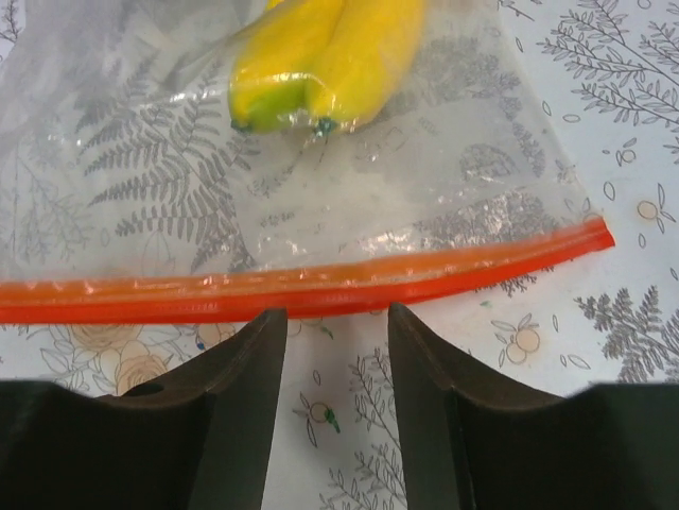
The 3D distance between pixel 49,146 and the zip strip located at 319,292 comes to 17.1cm.
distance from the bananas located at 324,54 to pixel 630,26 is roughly 16.1cm
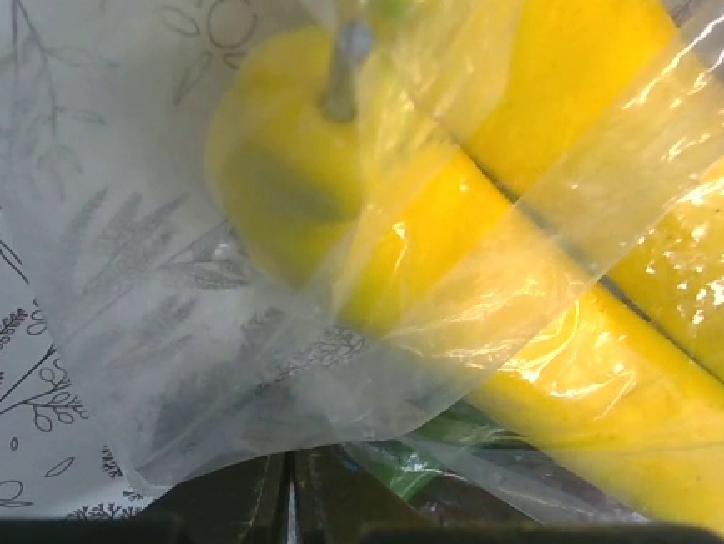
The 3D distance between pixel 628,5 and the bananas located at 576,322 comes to 5.2cm.
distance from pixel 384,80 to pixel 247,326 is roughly 5.3cm
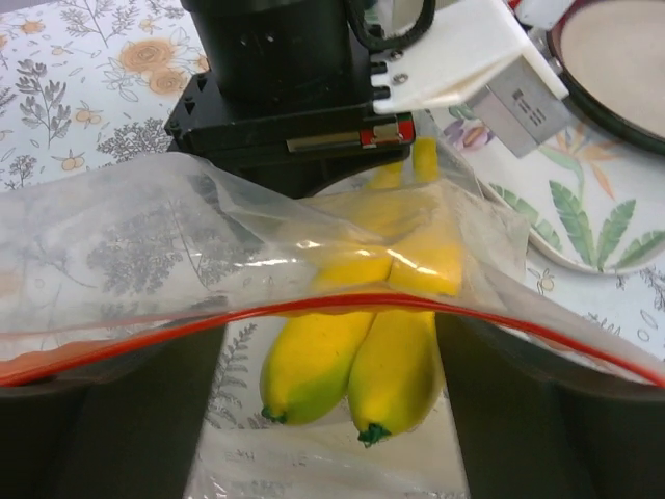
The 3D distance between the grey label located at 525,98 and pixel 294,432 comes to 17.9cm.
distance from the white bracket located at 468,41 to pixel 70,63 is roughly 34.0cm
